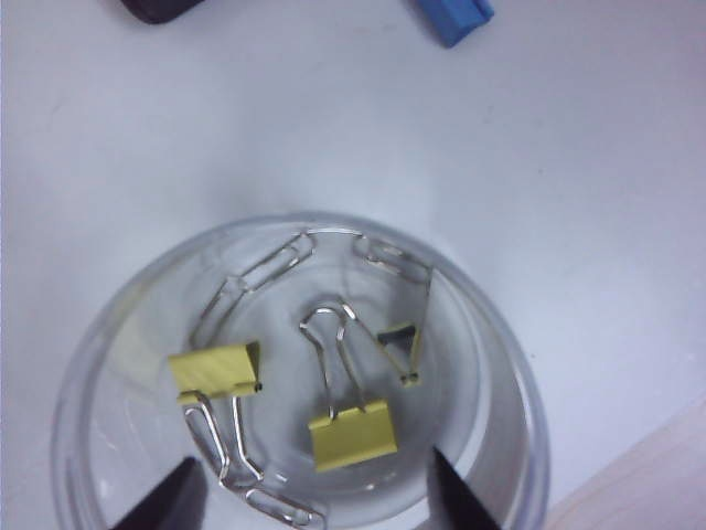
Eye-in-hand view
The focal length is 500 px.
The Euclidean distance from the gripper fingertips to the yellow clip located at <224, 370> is 66 mm.
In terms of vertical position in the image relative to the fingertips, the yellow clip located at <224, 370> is further up.
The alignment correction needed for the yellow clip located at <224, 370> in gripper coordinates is 33 mm left and 22 mm down.
